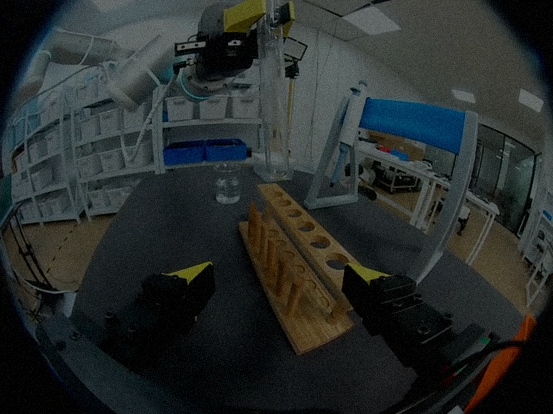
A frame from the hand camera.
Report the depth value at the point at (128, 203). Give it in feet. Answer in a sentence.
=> The point at (128, 203) sits 1.2 feet from the camera.
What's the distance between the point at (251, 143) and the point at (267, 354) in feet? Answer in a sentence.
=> A string stretched from the point at (251, 143) to the point at (267, 354) would measure 7.8 feet.
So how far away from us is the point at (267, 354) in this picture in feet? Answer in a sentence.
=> The z-distance from the camera to the point at (267, 354) is 0.4 feet.
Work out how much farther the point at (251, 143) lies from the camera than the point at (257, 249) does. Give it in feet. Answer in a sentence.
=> The point at (251, 143) is farther from the camera than the point at (257, 249) by 6.7 feet.
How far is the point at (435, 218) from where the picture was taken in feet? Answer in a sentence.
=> Relative to the camera, the point at (435, 218) sits at a depth of 6.9 feet.
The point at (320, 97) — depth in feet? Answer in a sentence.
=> From the look of it, the point at (320, 97) is 7.9 feet from the camera.
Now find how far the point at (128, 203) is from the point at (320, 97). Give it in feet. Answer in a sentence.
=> The actual distance between the point at (320, 97) and the point at (128, 203) is close to 9.2 feet.
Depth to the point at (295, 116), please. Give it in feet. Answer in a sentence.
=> From the look of it, the point at (295, 116) is 7.8 feet from the camera.
